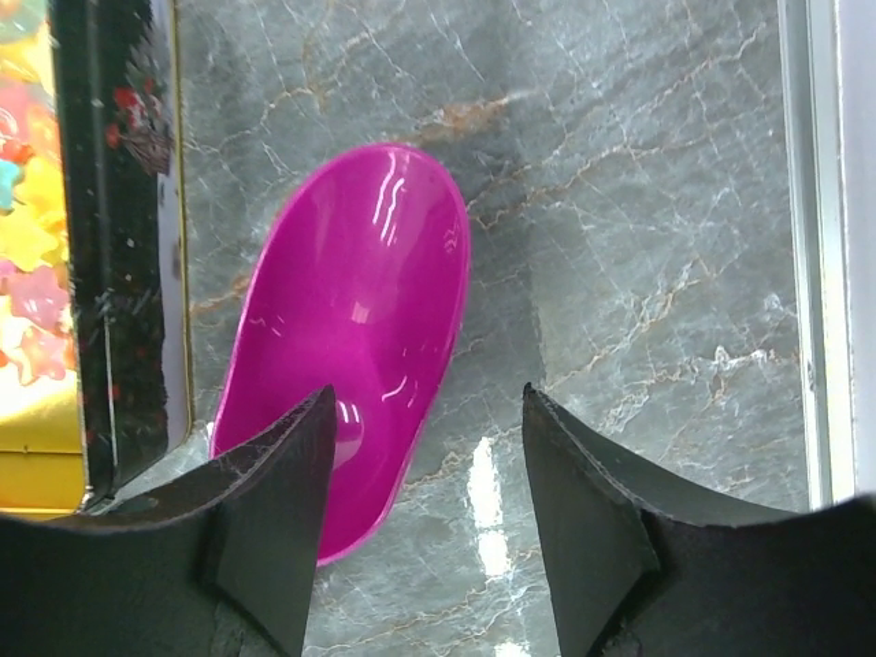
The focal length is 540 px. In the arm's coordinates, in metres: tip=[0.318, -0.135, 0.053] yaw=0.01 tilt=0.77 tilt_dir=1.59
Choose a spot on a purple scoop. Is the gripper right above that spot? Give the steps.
Purple scoop: pixel (353, 307)
Where the gripper would land: (429, 397)
Gap right in the picture ≈ -0.022 m
Gap up in the picture ≈ 0.026 m
Picture right, in the arm's axes = (cos(yaw), sin(yaw)) = (cos(0.01), sin(0.01)) = (1.000, 0.010)
Picture up, in the arm's axes = (-sin(yaw), cos(yaw)) = (-0.010, 1.000)
Move = gap right × picture right + gap up × picture up = -0.022 × (1.000, 0.010) + 0.026 × (-0.010, 1.000) = (-0.022, 0.026) m
New position = tip + move = (0.318, -0.135) + (-0.022, 0.026) = (0.296, -0.109) m
Distance to move = √((-0.022)² + 0.026²) = 0.034 m
Lined up (within 0.02 m)? 0.034 ≥ 0.02, so no
